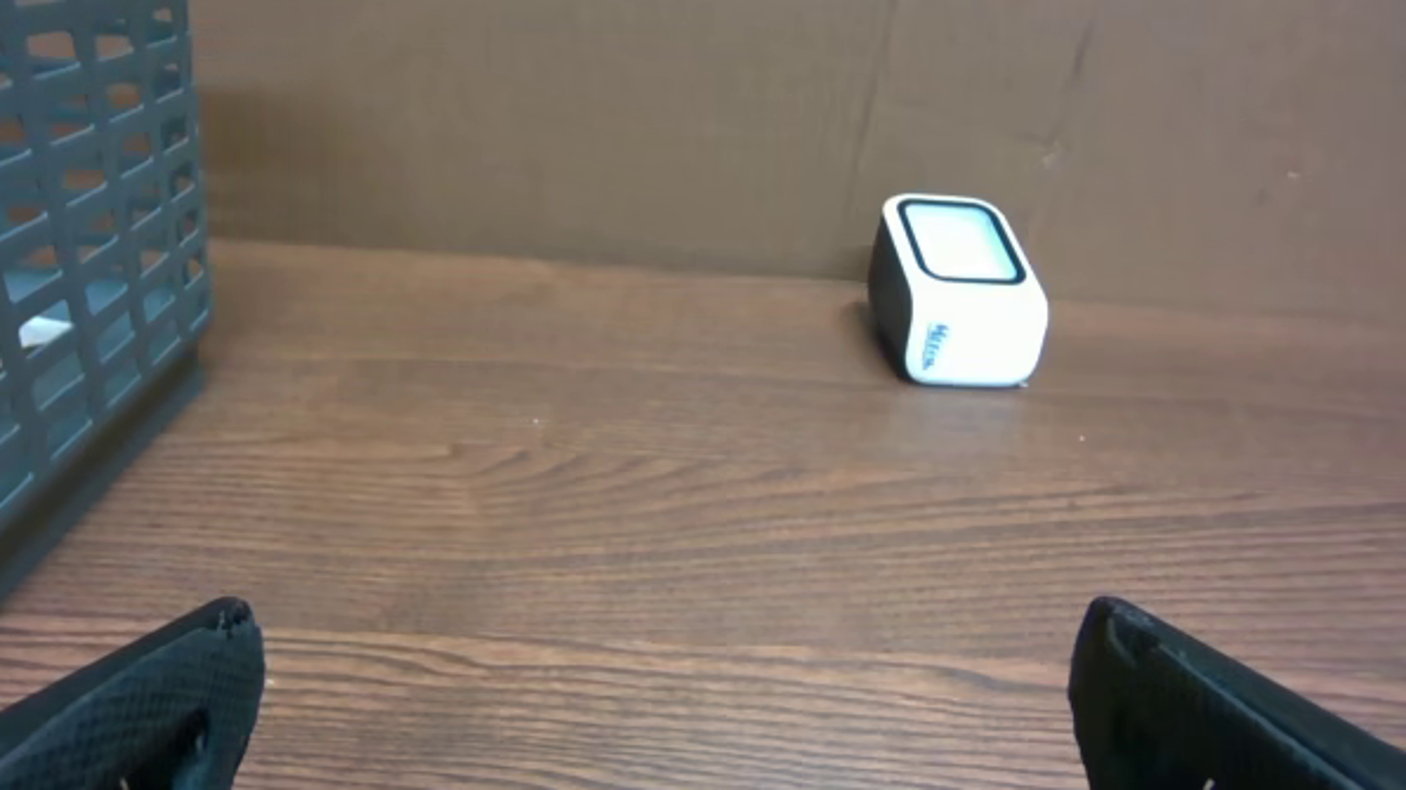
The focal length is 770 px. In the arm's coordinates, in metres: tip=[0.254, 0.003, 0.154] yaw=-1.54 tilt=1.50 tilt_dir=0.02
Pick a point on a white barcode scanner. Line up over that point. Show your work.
White barcode scanner: at (951, 286)
Going straight down, the gripper lands: below the picture
Offset right in the picture ≈ 0.196 m
Offset up in the picture ≈ 0.367 m
Picture right, in the arm's axes = (cos(yaw), sin(yaw)) = (cos(-1.54), sin(-1.54)) = (0.031, -1.000)
Picture up, in the arm's axes = (-sin(yaw), cos(yaw)) = (1.000, 0.031)
Move = offset right × picture right + offset up × picture up = 0.196 × (0.031, -1.000) + 0.367 × (1.000, 0.031) = (0.373, -0.185) m
New position = tip + move = (0.254, 0.003) + (0.373, -0.185) = (0.627, -0.182) m
Length of the move = √(0.373² + (-0.185)²) = 0.416 m
Lined up to begin with (within 0.02 m)? 0.416 ≥ 0.02, so no
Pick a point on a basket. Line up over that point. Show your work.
Basket: at (50, 206)
Going straight down, the gripper lands: below the picture
Offset right in the picture ≈ -0.213 m
Offset up in the picture ≈ 0.199 m
Picture right, in the arm's axes = (cos(yaw), sin(yaw)) = (cos(-1.54), sin(-1.54)) = (0.031, -1.000)
Picture up, in the arm's axes = (-sin(yaw), cos(yaw)) = (1.000, 0.031)
Move = offset right × picture right + offset up × picture up = -0.213 × (0.031, -1.000) + 0.199 × (1.000, 0.031) = (0.192, 0.219) m
New position = tip + move = (0.254, 0.003) + (0.192, 0.219) = (0.446, 0.222) m
Length of the move = √(0.192² + 0.219²) = 0.291 m
Lined up to begin with (within 0.02 m)? 0.291 ≥ 0.02, so no
